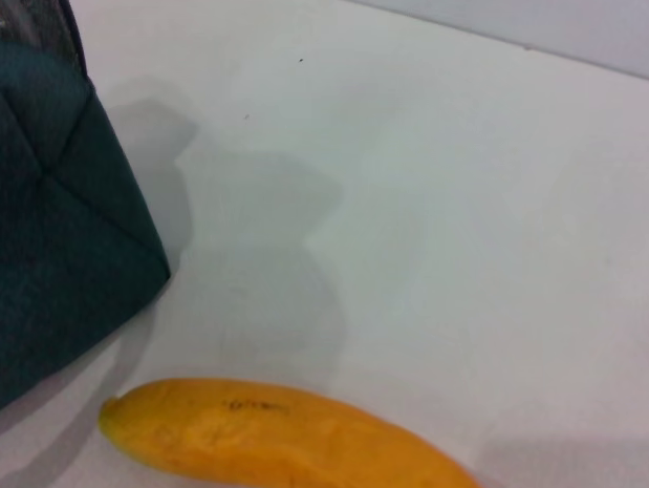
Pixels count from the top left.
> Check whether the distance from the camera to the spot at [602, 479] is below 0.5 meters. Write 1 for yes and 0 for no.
1
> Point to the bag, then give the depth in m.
[59, 232], 0.25 meters
